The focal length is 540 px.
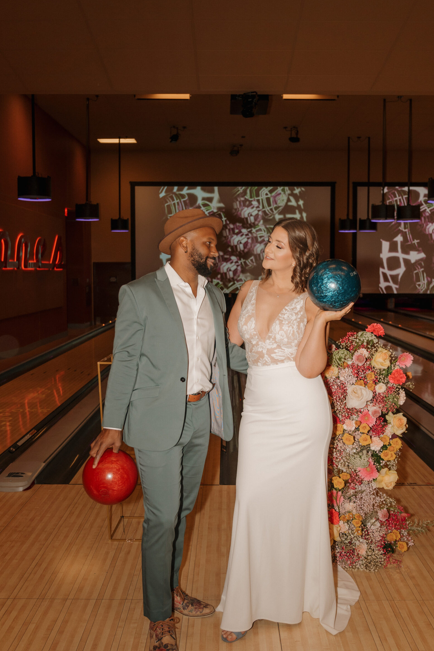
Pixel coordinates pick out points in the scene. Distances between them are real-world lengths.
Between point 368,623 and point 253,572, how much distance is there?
0.49m

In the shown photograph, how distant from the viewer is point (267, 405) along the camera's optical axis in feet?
5.95

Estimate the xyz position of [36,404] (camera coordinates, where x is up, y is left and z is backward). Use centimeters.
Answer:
(-72, 164, -489)

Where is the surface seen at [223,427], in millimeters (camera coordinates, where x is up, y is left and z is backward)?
(-381, -23, -2006)

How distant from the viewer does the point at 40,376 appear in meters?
6.09

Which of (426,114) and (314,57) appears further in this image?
(426,114)

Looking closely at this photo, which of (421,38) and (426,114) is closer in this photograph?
(421,38)

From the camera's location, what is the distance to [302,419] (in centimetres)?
178

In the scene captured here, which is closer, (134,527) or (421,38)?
(134,527)

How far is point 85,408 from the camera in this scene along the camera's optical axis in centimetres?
483

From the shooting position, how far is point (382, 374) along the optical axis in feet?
7.43

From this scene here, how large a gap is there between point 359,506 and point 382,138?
35.7ft

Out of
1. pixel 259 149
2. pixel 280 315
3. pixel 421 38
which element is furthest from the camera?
pixel 259 149

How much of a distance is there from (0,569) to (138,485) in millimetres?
1010

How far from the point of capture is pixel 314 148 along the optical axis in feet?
41.1

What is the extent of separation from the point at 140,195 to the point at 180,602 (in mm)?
11922

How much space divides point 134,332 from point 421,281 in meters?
12.9

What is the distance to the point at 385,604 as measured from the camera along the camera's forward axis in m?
2.02

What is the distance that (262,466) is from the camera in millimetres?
1802

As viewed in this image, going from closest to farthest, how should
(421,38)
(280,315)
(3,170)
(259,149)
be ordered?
(280,315) < (421,38) < (3,170) < (259,149)

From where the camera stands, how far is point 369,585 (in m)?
2.15

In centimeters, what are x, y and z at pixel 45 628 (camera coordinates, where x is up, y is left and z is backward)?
(-107, 60, -188)

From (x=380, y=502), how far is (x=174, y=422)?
1129 millimetres
